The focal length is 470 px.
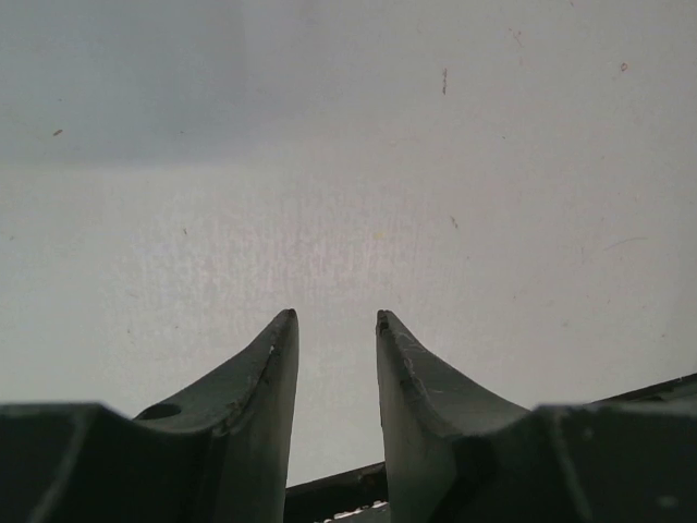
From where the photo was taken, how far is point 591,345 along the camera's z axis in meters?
0.342

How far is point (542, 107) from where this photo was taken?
0.230m

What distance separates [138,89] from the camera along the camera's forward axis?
0.531ft

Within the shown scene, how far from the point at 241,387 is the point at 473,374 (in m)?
0.248

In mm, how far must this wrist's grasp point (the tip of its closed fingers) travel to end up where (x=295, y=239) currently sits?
71

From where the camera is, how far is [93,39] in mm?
150

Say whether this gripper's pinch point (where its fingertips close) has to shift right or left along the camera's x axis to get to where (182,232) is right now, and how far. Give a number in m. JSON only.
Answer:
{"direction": "left", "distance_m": 0.064}

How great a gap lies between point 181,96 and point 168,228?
0.170 feet

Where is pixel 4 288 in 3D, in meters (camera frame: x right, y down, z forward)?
(-0.130, 0.010, 0.174)

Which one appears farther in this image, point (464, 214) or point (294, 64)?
point (464, 214)

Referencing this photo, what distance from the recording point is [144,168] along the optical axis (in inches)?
6.84

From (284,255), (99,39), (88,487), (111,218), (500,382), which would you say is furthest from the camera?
(500,382)

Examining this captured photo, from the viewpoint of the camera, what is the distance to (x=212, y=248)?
0.199 metres

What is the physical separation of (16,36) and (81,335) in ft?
0.372

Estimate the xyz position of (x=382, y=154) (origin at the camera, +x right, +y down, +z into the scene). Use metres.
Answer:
(0.015, -0.048, 0.209)

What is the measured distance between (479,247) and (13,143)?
0.699ft

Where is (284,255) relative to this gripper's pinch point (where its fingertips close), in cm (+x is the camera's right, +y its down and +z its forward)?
(-2.5, -2.1, 6.4)

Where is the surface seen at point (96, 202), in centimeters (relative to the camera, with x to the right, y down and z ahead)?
(-9.4, -2.2, 17.3)

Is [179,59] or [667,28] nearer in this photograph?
[179,59]

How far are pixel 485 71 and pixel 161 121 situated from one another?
13.9 cm

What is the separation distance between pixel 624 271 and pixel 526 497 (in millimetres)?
328

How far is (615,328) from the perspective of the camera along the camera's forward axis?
1.128ft

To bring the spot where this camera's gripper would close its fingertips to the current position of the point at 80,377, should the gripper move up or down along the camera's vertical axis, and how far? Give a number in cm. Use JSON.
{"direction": "down", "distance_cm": 3.3}

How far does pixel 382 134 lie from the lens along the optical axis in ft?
0.671

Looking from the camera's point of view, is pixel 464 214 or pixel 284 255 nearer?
pixel 284 255

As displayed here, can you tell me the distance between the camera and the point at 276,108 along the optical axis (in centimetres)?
18.2

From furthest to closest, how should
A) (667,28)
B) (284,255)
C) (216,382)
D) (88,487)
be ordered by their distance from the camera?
(667,28), (284,255), (216,382), (88,487)
